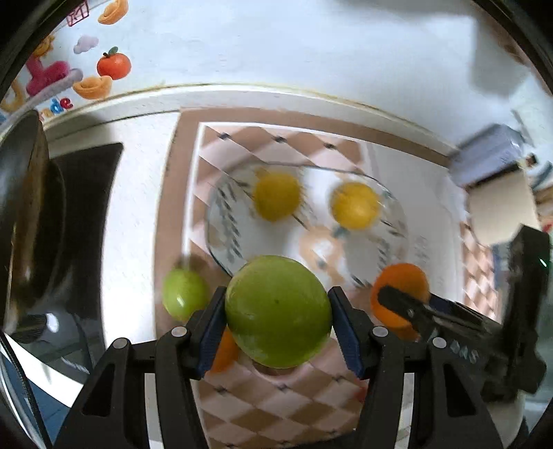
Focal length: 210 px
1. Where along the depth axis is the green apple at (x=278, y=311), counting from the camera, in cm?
8.6 cm, roughly.
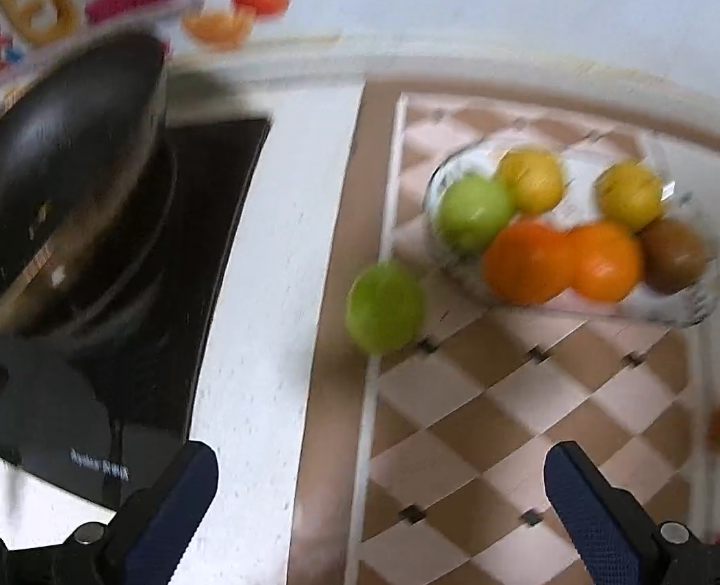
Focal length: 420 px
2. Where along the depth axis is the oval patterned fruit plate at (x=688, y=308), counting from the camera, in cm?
27.6 cm, roughly.
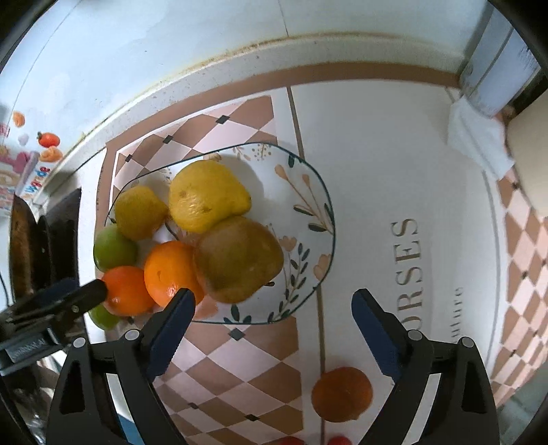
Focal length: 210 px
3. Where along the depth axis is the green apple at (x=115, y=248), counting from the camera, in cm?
18.4 cm, roughly.
